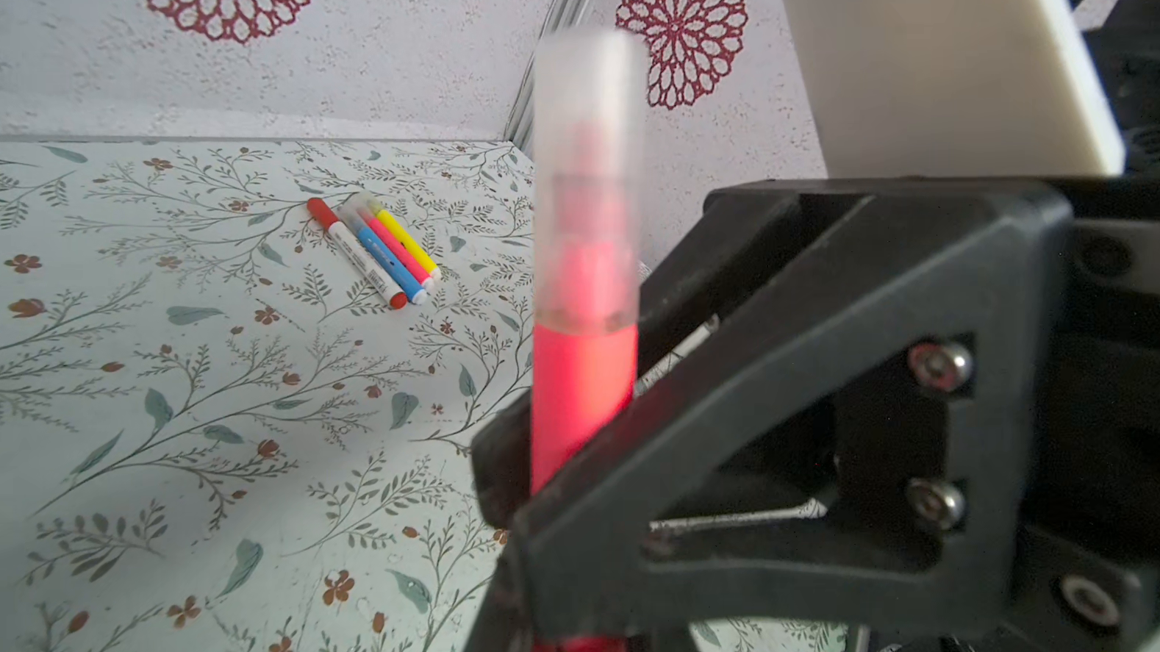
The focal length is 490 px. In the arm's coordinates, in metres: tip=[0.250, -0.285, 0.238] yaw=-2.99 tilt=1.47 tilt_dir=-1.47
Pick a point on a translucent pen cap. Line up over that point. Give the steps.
Translucent pen cap: at (578, 220)
Spot straight below the gripper: (579, 560)
Gap right in the image: about -0.027 m
Gap up in the image: about 0.008 m
Image right, in the arm's axes = (cos(yaw), sin(yaw)) = (cos(-2.99), sin(-2.99)) = (-0.989, -0.151)
Image up, in the arm's axes = (-sin(yaw), cos(yaw)) = (0.151, -0.989)
Move = gap right * image right + gap up * image up = -0.027 * (-0.989, -0.151) + 0.008 * (0.151, -0.989) = (0.028, -0.004) m
New position = tip + move = (0.250, -0.285) + (0.028, -0.004) = (0.278, -0.289) m
Distance to move = sqrt(0.028^2 + (-0.004)^2) = 0.028 m
Already lined up (within 0.02 m)? 0.028 >= 0.02, so no
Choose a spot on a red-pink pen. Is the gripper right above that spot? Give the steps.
Red-pink pen: at (578, 314)
Spot straight below the gripper: (579, 560)
Gap right in the image: about -0.023 m
Gap up in the image: about 0.002 m
Image right, in the arm's axes = (cos(yaw), sin(yaw)) = (cos(-2.99), sin(-2.99)) = (-0.989, -0.151)
Image up, in the arm's axes = (-sin(yaw), cos(yaw)) = (0.151, -0.989)
Move = gap right * image right + gap up * image up = -0.023 * (-0.989, -0.151) + 0.002 * (0.151, -0.989) = (0.023, 0.001) m
New position = tip + move = (0.250, -0.285) + (0.023, 0.001) = (0.273, -0.284) m
Distance to move = sqrt(0.023^2 + 0.001^2) = 0.023 m
Lined up (within 0.02 m)? 0.023 >= 0.02, so no
